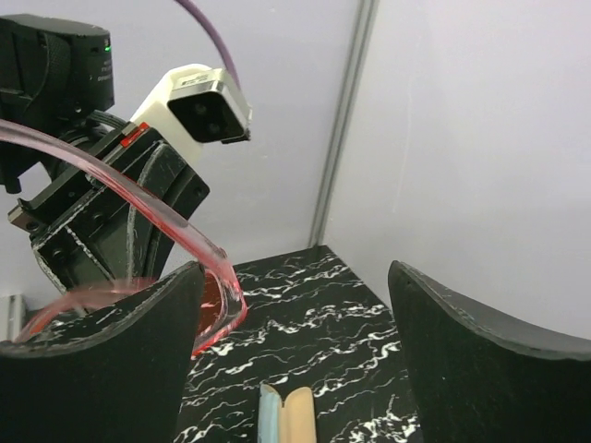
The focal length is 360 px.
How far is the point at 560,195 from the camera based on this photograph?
53.6cm

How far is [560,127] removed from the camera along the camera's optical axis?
0.521m

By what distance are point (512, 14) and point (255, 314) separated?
72.2 centimetres

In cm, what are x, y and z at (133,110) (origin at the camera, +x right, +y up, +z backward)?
(-31.3, 21.8, -67.8)

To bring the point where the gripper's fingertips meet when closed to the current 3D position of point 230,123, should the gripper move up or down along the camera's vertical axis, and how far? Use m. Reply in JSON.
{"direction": "up", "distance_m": 0.090}

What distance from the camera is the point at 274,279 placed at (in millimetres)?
919

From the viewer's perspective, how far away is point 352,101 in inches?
34.50

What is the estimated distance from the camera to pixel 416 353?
0.115m

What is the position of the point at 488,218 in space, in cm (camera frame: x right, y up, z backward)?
(33.7, 1.3, -63.8)

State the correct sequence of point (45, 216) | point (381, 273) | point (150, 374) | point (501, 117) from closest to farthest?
point (150, 374) → point (45, 216) → point (501, 117) → point (381, 273)

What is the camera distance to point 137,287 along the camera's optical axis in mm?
196

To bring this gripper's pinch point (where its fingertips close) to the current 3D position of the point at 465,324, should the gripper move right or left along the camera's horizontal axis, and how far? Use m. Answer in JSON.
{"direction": "right", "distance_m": 0.040}

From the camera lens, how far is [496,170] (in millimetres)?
612

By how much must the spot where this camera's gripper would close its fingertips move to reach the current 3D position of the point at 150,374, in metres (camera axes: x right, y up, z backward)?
(-0.038, -0.020, 0.055)

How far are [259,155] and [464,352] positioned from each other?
81.6 centimetres

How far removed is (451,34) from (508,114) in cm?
18.5

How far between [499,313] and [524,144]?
0.587 meters

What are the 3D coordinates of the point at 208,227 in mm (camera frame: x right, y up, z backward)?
(-225, -5, -895)

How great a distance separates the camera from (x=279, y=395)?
63.8 cm

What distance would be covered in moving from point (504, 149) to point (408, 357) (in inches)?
23.09

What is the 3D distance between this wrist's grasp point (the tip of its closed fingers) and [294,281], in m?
0.781

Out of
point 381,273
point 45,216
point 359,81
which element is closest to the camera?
point 45,216

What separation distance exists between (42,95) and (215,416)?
553 mm

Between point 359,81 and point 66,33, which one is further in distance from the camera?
point 359,81

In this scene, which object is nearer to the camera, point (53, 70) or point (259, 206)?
point (53, 70)

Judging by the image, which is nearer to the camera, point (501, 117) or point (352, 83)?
point (501, 117)

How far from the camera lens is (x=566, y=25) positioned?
1.632ft
